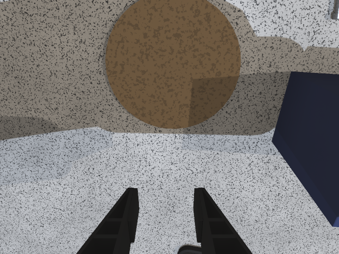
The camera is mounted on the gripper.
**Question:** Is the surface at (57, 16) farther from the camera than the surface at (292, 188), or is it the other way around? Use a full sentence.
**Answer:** As for the surface at (57, 16) and the surface at (292, 188), the farther away is the surface at (292, 188).

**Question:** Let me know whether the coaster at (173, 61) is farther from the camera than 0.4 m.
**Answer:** no

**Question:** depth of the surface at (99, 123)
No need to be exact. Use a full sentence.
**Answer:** The estimated depth of the surface at (99, 123) from the camera is 0.20 m.

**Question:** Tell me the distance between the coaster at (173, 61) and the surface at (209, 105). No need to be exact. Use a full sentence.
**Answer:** The surface at (209, 105) lies at a distance from the coaster at (173, 61) of about 0.04 m.

